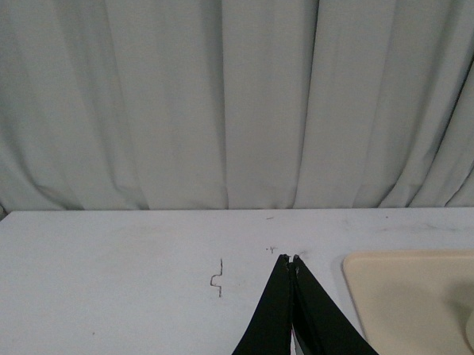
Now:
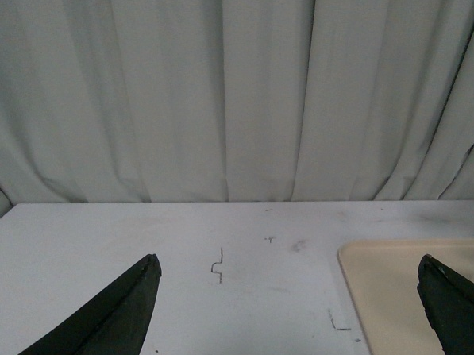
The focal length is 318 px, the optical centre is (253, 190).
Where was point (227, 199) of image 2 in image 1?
[227, 207]
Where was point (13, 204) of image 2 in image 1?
[7, 212]
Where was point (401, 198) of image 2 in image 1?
[406, 205]
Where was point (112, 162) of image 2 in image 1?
[108, 169]
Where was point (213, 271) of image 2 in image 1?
[212, 284]
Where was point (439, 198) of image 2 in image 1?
[446, 205]
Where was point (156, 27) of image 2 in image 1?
[152, 30]
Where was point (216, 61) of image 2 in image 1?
[215, 65]
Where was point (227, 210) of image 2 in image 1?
[227, 218]
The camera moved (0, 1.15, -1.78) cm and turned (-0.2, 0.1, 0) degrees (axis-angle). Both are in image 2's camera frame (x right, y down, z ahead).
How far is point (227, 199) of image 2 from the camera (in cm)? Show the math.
In image 1: (227, 207)
Lens distortion: small
With the camera's turn undone = (227, 207) rotated by (0.2, -0.1, 0) degrees = (226, 206)
Shift in y = 206 − 199 = 7 px, too small to triangulate
Depth ≈ 59.0 cm
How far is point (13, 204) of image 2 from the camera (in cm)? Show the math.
In image 1: (7, 212)
Lens distortion: small
With the camera's turn undone = (7, 212) rotated by (0.2, -0.1, 0) degrees = (6, 211)
Shift in x = 6 − 13 = -7 px, too small to triangulate
Depth ≈ 59.3 cm
